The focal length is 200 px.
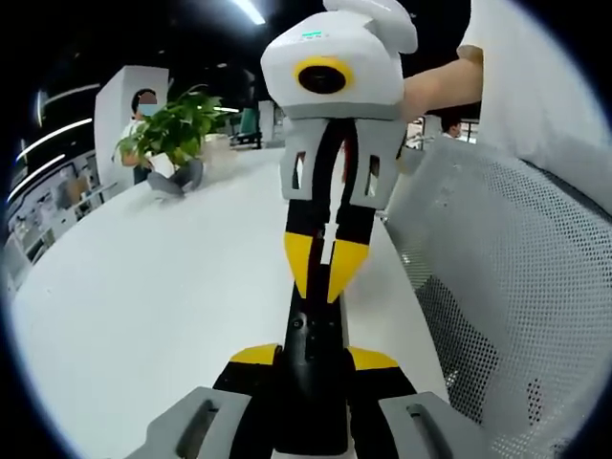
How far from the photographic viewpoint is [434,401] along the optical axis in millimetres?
48

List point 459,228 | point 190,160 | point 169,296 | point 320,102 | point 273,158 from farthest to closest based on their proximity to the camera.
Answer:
point 273,158
point 190,160
point 459,228
point 169,296
point 320,102

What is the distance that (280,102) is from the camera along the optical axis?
0.324 feet

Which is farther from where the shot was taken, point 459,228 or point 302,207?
point 459,228

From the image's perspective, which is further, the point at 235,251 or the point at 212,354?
the point at 235,251

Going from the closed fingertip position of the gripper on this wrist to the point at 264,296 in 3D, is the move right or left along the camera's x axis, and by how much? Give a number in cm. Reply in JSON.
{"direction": "left", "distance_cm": 4.3}

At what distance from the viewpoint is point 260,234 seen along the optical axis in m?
0.259

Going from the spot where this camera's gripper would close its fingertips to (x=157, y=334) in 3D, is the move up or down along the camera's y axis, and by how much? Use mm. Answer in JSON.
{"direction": "down", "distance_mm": 25}

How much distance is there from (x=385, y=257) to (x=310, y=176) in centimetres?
13.9

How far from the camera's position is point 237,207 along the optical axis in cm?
34.5

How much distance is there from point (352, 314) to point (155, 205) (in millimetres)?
531

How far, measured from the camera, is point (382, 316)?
0.151 m

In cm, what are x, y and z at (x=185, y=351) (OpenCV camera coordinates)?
(-9.8, 7.9, 11.3)

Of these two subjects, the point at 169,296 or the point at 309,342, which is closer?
the point at 309,342

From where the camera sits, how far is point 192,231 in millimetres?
268

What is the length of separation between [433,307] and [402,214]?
14.1 cm

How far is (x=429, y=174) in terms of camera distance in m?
0.236

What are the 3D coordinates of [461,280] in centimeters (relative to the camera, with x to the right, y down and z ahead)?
(16.1, 3.9, 18.1)

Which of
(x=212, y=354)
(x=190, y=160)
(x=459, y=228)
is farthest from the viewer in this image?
(x=190, y=160)

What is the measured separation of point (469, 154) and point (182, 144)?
2.057 ft

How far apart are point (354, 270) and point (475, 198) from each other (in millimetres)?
176

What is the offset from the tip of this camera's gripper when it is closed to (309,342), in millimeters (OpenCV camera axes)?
(-2, 6, -16)

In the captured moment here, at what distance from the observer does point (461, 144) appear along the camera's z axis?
7.41 inches

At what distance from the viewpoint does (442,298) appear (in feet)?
0.658

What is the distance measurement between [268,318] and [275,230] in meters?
0.144

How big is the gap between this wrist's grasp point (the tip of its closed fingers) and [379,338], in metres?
0.052

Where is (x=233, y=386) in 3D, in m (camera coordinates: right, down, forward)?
(-0.034, 0.058, 0.064)
